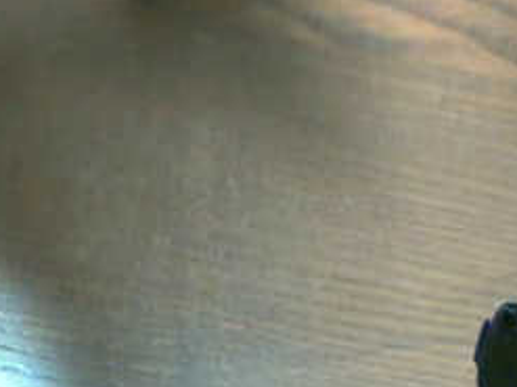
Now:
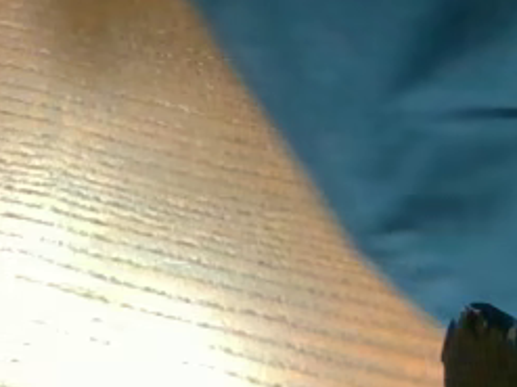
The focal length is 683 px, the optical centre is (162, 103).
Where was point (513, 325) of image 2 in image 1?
on the gripper
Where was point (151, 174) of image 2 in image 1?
[272, 320]
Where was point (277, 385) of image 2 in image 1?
out of view
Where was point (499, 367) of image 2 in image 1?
on the gripper
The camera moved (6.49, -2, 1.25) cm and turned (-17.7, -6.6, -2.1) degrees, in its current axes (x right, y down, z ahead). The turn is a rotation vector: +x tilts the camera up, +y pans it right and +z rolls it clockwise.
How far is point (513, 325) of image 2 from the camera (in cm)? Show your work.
Same point in image 1: it moves with the camera, so can't triangulate
Depth ≈ 8.3 cm
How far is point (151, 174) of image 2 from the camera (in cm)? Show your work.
Same point in image 1: (272, 320)
Lens distortion: small
Corrected for the turn = (272, 320) rotated by (17.7, 6.6, 2.1) degrees = (344, 110)
Disparity in x = 344 − 151 = 193 px
Pixels from centre = 344 − 162 = 182 px
Depth = (focal length × move right − pixels from centre × move ahead) ÷ disparity = (683 × 6.49 − 182 × 1.25) ÷ 193 = (4432.67 − 227.5) ÷ 193 = 4205.17 ÷ 193 = 21.8 cm
